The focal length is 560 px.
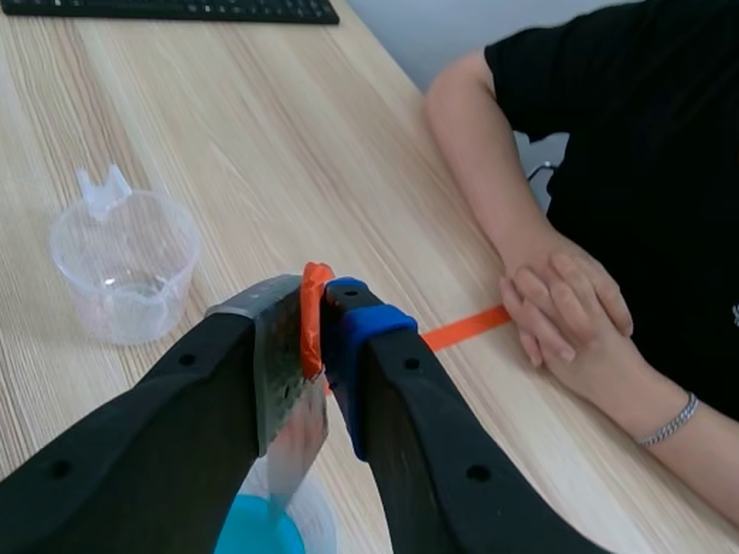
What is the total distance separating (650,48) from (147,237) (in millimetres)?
501

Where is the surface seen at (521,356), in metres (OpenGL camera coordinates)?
(0.146, -0.076, -0.530)

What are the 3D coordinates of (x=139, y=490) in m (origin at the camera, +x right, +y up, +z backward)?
(-0.029, -0.027, -0.069)

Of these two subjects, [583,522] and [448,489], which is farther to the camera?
[583,522]

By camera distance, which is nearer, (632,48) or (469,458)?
(469,458)

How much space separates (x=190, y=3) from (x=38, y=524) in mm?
756

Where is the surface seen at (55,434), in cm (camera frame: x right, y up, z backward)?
(-20.9, -10.5, -36.3)

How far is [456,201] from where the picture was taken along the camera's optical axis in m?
0.638

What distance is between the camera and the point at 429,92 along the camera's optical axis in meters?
0.705

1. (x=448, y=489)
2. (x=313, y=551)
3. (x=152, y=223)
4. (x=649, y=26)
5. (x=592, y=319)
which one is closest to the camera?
(x=448, y=489)

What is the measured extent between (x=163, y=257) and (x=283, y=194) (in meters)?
0.158

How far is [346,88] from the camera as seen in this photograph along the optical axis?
2.311 ft

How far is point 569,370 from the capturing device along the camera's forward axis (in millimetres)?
505

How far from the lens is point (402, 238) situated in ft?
1.890

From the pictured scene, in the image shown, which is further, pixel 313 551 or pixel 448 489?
pixel 313 551

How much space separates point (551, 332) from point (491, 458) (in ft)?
1.477

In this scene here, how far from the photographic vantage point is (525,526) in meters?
0.058

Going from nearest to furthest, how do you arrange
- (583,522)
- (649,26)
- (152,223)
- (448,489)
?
(448,489), (152,223), (583,522), (649,26)

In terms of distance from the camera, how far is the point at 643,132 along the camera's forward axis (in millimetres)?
556

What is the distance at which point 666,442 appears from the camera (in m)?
0.481

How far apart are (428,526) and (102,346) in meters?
0.401

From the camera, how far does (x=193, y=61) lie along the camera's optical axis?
643mm

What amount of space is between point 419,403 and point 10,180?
51.1 centimetres
